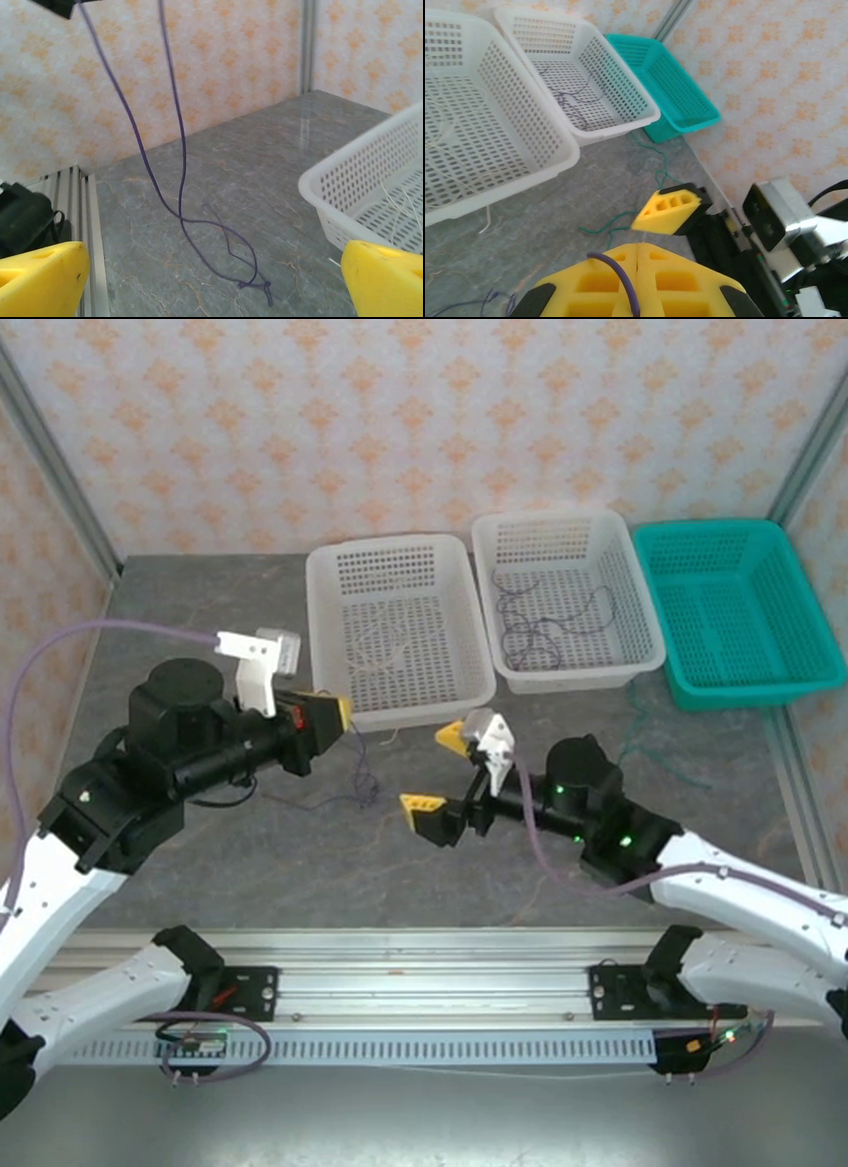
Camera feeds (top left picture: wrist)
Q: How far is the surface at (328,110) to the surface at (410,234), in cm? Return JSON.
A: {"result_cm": 41.4}
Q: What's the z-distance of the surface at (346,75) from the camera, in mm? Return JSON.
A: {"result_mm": 705}
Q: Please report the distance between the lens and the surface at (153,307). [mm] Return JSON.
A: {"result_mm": 329}
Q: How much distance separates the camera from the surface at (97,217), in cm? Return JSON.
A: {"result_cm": 48.8}
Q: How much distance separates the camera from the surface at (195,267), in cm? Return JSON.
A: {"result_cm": 36.8}
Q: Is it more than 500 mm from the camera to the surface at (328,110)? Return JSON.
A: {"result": true}
